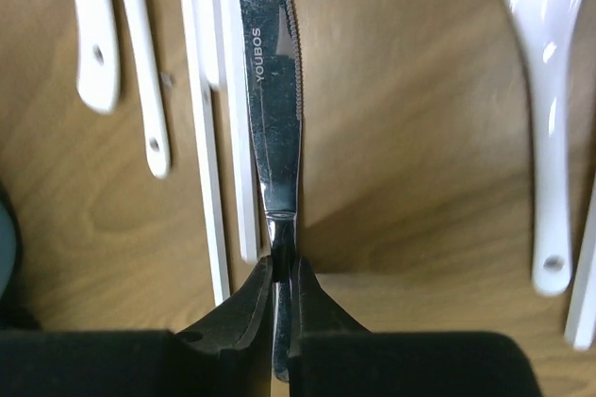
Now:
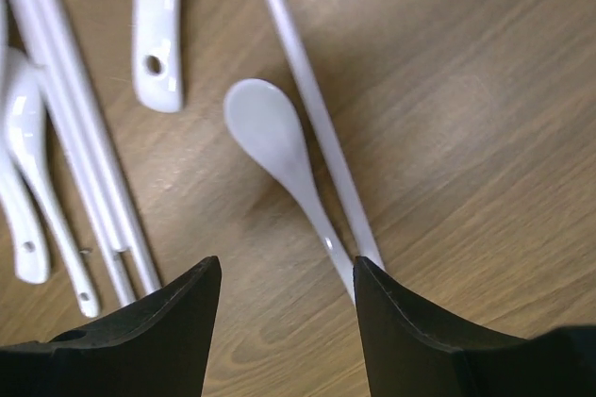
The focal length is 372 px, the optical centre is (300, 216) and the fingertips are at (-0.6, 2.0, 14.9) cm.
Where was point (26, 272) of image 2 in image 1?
[89, 91]
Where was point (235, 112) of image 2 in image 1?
out of view
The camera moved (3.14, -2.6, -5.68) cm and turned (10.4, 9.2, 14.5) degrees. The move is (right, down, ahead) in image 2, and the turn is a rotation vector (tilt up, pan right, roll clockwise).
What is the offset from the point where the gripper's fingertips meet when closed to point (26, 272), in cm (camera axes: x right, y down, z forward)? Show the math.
Same point in image 1: (89, 91)
Lens distortion: small
Without the rotation = (89, 91) rotated by (-10.4, -9.2, -14.5) degrees = (-9, 220)
Parallax in y = 220 - 272 = -52 px
Pixels from centre = 220 - 216 = 4 px
Depth = (focal length * move down - pixels from centre * move ahead) / parallax = (372 * (-2.6) - 4 * (-5.68)) / (-52) = (-967.2 - (-22.72)) / (-52) = -944.48 / (-52) = 18.2 cm
Right of the camera: about -13.6 cm
Down from the camera: about 2.7 cm
Offset = (right, down, depth) - fingertips = (-13.6, 2.7, 18.2) - (-0.6, 2.0, 14.9) = (-13.0, 0.7, 3.3) cm
Would the fingertips close on that exact spot? no
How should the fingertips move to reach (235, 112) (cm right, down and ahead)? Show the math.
Same point in image 1: out of view, so can't triangulate
Estimated depth: about 14.5 cm
Right of the camera = (x - centre x) * depth / focal length = (235 - 300) * 14.5 / 372 = -2.5 cm
Down from the camera = (y - centre y) * depth / focal length = (112 - 216) * 14.5 / 372 = -4.1 cm
Offset = (right, down, depth) - fingertips = (-2.5, -4.1, 14.5) - (-0.6, 2.0, 14.9) = (-1.9, -6.1, -0.4) cm
Would the fingertips close on that exact spot? no
